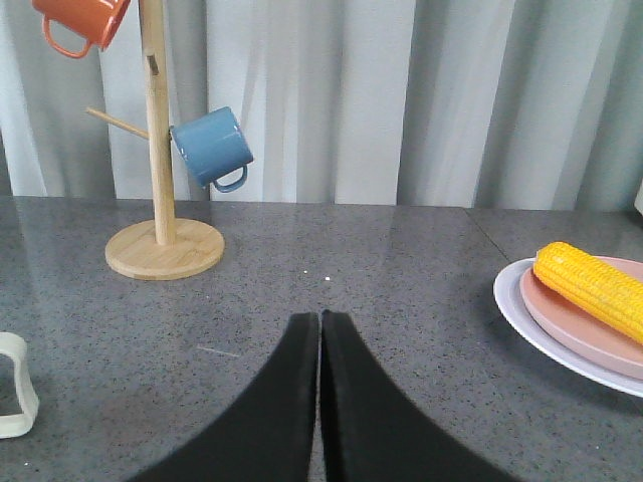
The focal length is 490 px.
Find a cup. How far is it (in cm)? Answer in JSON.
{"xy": [211, 143], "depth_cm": 51.0}
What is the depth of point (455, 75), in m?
0.679
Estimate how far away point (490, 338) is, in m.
0.481
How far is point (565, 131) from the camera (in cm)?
73.7
